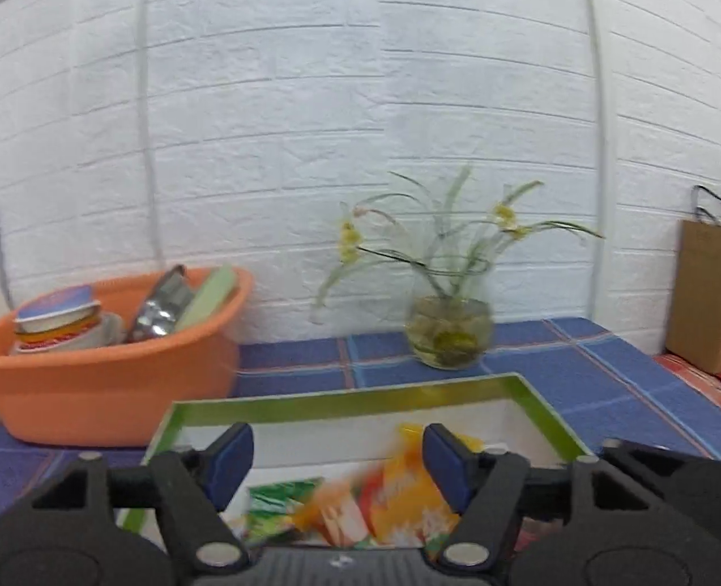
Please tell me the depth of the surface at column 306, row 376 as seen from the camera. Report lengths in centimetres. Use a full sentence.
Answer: The surface at column 306, row 376 appears at a camera distance of 49.2 cm.
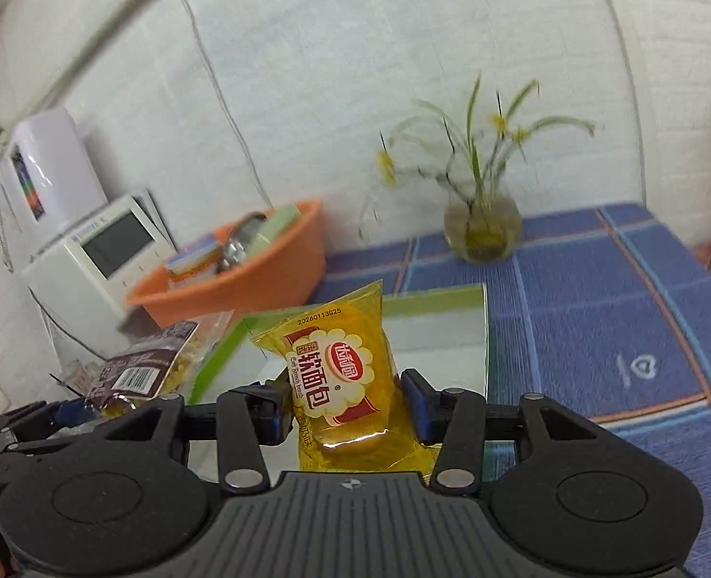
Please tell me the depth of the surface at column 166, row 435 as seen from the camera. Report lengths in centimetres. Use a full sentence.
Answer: The surface at column 166, row 435 appears at a camera distance of 6.6 cm.
